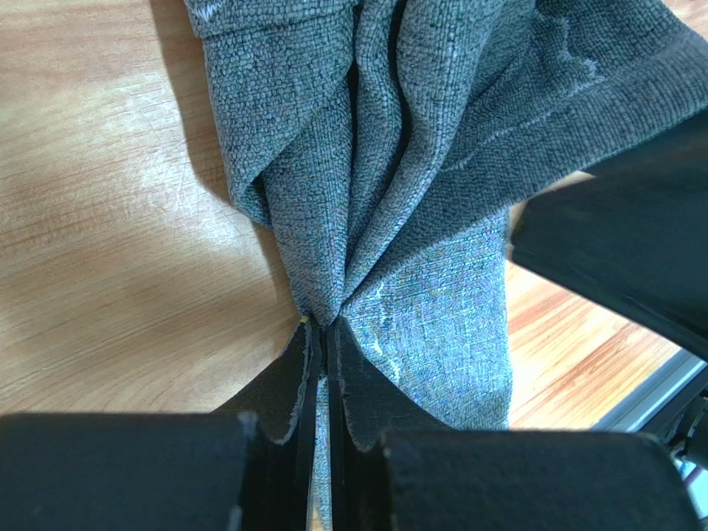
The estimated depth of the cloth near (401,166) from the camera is 0.129 m.
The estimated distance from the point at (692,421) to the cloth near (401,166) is 0.413 m.
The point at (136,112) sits 0.105 m from the camera.
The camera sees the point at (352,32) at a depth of 0.116 m.
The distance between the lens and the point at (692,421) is 0.405 m.
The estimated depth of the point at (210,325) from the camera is 0.133 m.
